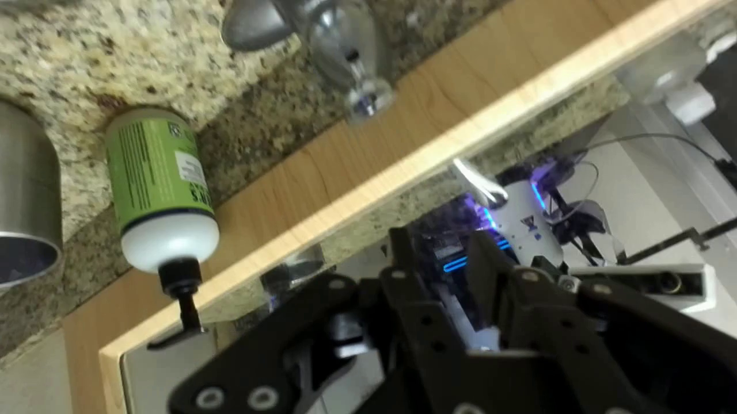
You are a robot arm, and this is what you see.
Depth to the surface at <646, 176>, please. Answer in inches.
about 61.3 inches
Not the pixel distance, the real one: how far is the surface at <646, 176> from the surface at <103, 313>, in inches?
about 68.3 inches
What depth does the camera see the surface at <103, 313> at, in inches?
about 16.3 inches
Does the surface at <285, 360> sit beyond the 5.9 inches mark from the camera? True or false?
false
How far is the surface at <285, 360> to the surface at <239, 377>, in inches?
about 0.4 inches
From the camera, how far is the surface at <545, 96>, in inches?
about 10.3 inches
